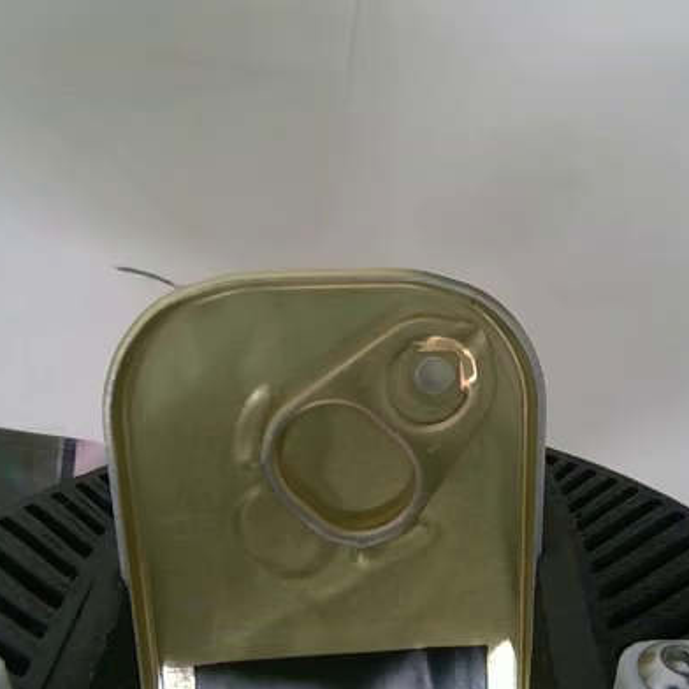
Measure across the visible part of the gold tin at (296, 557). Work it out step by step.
True span ≈ 5.2 cm
Edge pixels: (123, 557), (535, 557)
Span in the image = 535 − 123 = 412 px
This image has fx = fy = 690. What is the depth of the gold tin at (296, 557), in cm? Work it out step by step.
Distance = focal length × true span ÷ span in the image = 690 × 5.2 ÷ 412 = 8.7 cm
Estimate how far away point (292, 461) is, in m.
0.085
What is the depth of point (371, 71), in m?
0.212
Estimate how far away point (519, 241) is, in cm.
22.0
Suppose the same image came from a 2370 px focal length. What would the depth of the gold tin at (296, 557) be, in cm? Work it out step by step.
Distance = focal length × true span ÷ span in the image = 2370 × 5.2 ÷ 412 = 29.9 cm
